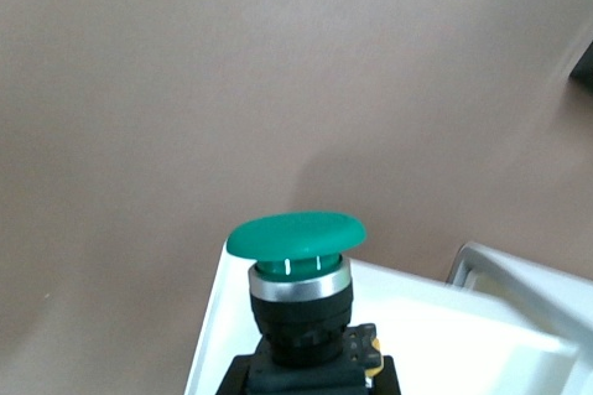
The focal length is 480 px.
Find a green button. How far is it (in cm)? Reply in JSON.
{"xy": [294, 247], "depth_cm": 12.5}
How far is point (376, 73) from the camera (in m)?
0.322
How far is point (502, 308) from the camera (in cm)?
27.3
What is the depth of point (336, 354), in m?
0.134
